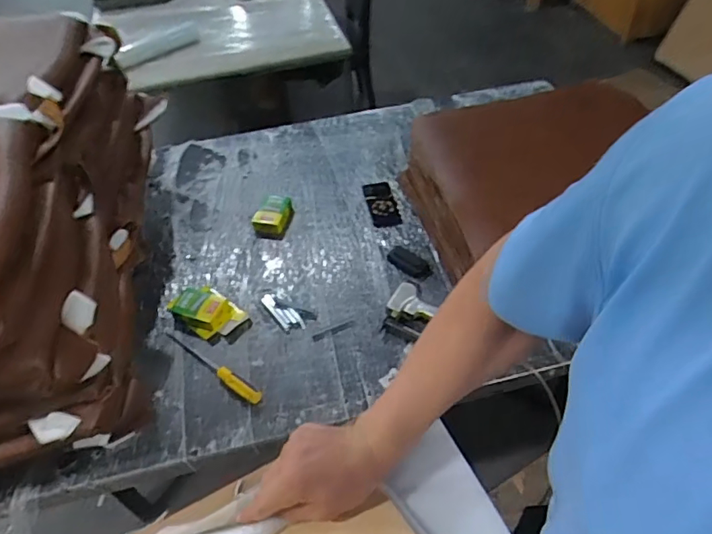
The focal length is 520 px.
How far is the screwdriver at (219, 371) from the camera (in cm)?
110.7
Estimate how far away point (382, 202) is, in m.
1.433
